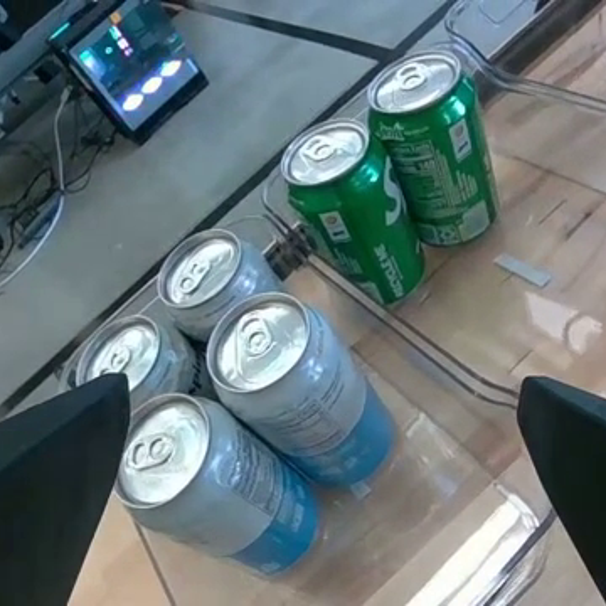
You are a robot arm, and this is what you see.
What's the end-to-end length of the green can at <421, 93>?
=> Looks like 12.6 centimeters.
Based on this photo, what's the distance between the green can at <421, 93> and the silver-topped can at <211, 490>?
=> I'd say 24.5 centimeters.
Camera-wise, the green can at <421, 93> or the silver-topped can at <211, 490>, which is closer?
=> the silver-topped can
What's the green can at <421, 93>'s width?
=> My estimate is 5.8 centimeters.
